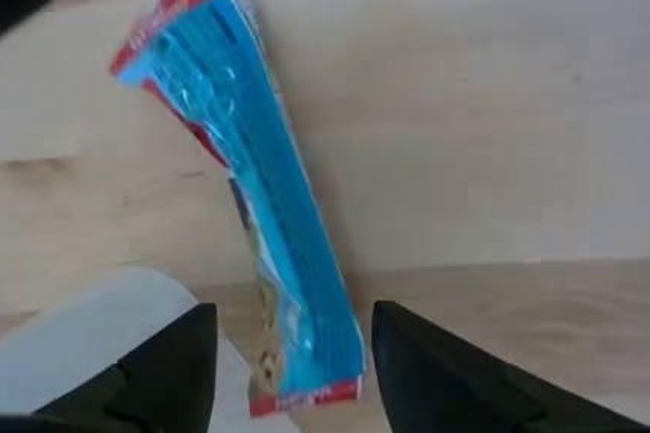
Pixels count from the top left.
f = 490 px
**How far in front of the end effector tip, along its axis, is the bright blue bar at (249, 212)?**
Along where the gripper points, the separation between its tips and the bright blue bar at (249, 212) is 3 centimeters.

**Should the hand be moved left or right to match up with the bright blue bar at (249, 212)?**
Measured against the claw, the bright blue bar at (249, 212) lies left.

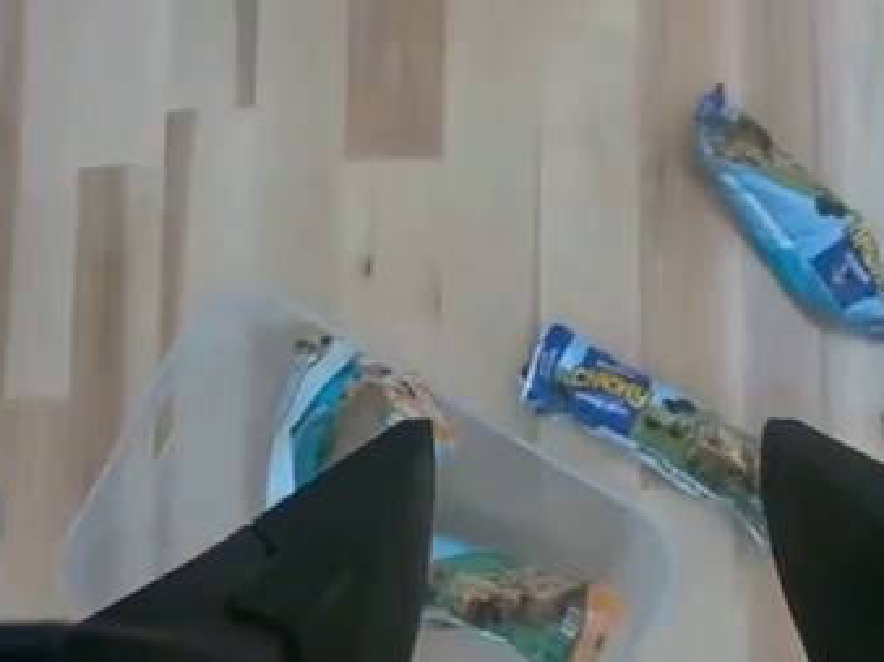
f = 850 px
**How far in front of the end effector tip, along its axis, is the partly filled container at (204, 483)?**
Along where the gripper points, the separation between its tips and the partly filled container at (204, 483) is 24 centimeters.

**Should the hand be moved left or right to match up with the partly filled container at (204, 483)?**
Measured against the claw, the partly filled container at (204, 483) lies left.

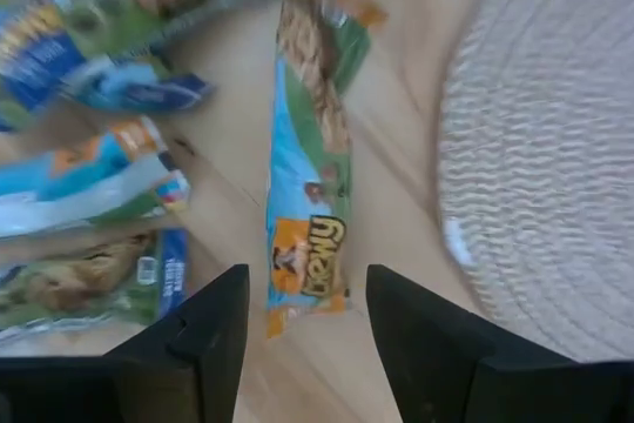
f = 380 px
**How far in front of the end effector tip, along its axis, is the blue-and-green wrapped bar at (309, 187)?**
Along where the gripper points, the separation between its tips and the blue-and-green wrapped bar at (309, 187) is 3 centimeters.

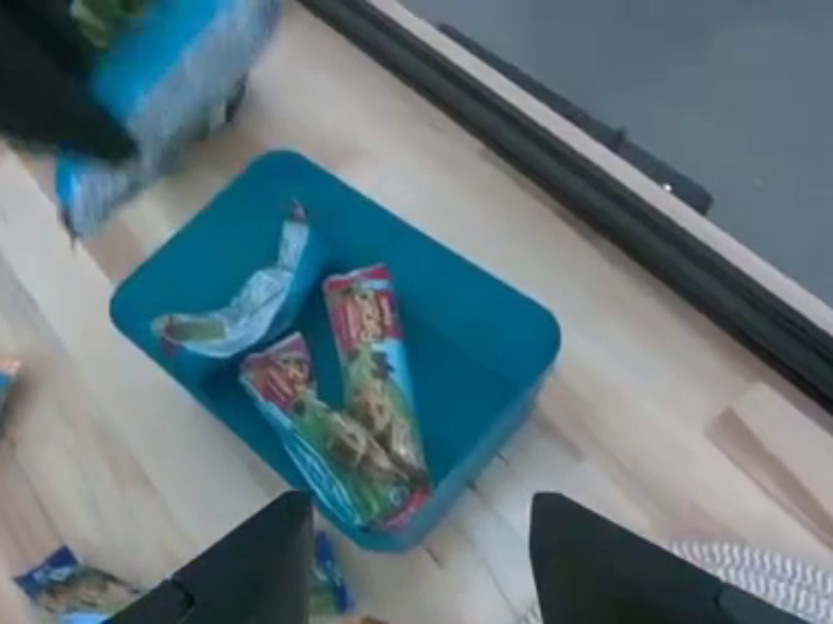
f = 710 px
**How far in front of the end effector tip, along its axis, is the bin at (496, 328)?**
Along where the gripper points, the separation between its tips and the bin at (496, 328) is 23 centimeters.

